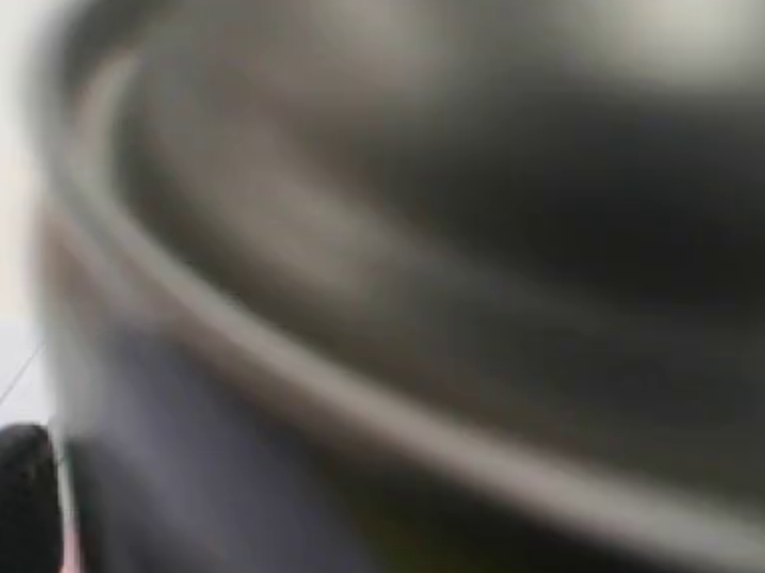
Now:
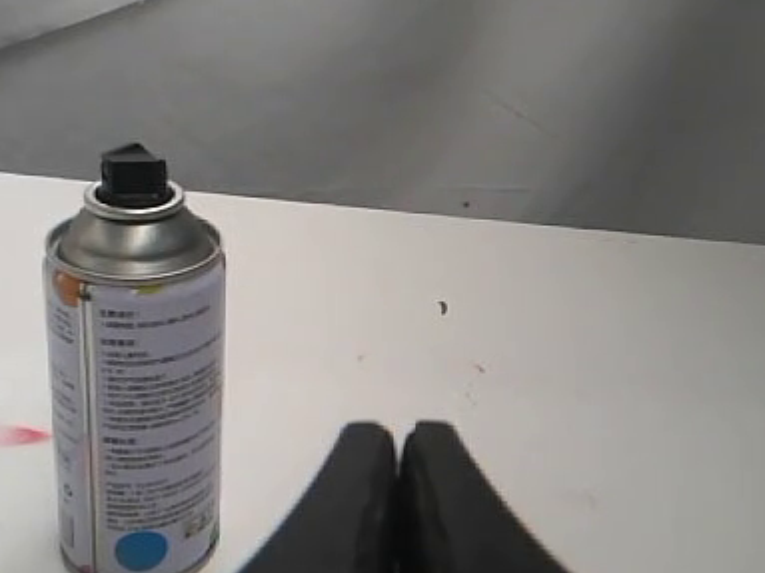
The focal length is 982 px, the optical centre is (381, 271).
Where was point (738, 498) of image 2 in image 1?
out of view
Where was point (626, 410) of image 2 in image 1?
out of view
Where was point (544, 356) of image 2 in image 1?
out of view
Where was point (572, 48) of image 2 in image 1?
out of view
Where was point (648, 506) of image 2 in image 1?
out of view
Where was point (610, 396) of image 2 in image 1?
out of view
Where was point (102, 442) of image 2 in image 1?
out of view
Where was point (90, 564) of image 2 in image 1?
out of view
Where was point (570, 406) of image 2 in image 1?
out of view
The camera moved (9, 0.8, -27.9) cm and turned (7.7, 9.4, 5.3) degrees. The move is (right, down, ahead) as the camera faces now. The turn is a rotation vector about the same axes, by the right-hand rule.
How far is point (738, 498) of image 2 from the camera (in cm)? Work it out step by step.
In image 1: out of view, so can't triangulate
Depth by eye ~ 45.7 cm
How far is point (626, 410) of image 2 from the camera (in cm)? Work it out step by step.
In image 1: out of view, so can't triangulate
Depth by eye ~ 51.1 cm
